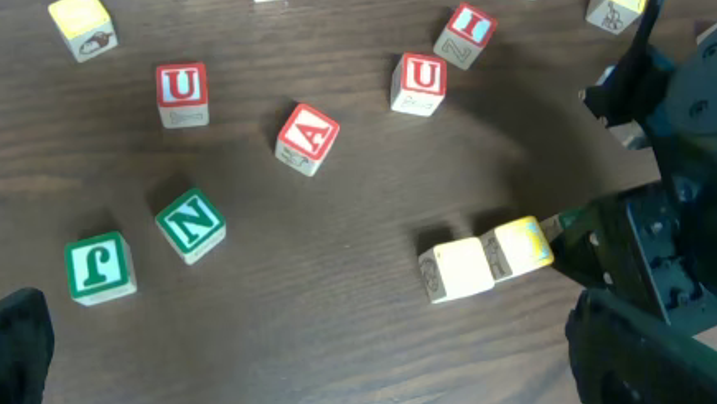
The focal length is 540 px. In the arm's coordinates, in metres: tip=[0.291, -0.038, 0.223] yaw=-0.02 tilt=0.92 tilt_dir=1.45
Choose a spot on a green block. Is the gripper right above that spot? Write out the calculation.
Green block: pixel (190, 221)
Where the gripper would land: (248, 370)
Offset right in the image ≈ -0.038 m
Offset up in the image ≈ 0.075 m
Image right, in the arm's axes = (cos(yaw), sin(yaw)) = (cos(-0.02), sin(-0.02)) = (1.000, -0.020)
Image up, in the arm's axes = (-sin(yaw), cos(yaw)) = (0.020, 1.000)
Move = offset right · image right + offset up · image up = -0.038 · (1.000, -0.020) + 0.075 · (0.020, 1.000) = (-0.036, 0.076) m
New position = tip + move = (0.291, -0.038) + (-0.036, 0.076) = (0.255, 0.038) m
Distance to move = √((-0.036)² + 0.076²) = 0.084 m
Lined up (within 0.02 m)? 0.084 ≥ 0.02, so no
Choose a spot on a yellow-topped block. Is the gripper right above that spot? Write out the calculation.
Yellow-topped block: pixel (79, 14)
Where the gripper would land: (248, 370)
Offset right in the image ≈ -0.121 m
Offset up in the image ≈ 0.208 m
Image right, in the arm's axes = (cos(yaw), sin(yaw)) = (cos(-0.02), sin(-0.02)) = (1.000, -0.020)
Image up, in the arm's axes = (-sin(yaw), cos(yaw)) = (0.020, 1.000)
Move = offset right · image right + offset up · image up = -0.121 · (1.000, -0.020) + 0.208 · (0.020, 1.000) = (-0.117, 0.210) m
New position = tip + move = (0.291, -0.038) + (-0.117, 0.210) = (0.174, 0.172) m
Distance to move = √((-0.117)² + 0.210²) = 0.240 m
Lined up (within 0.02 m)? 0.240 ≥ 0.02, so no
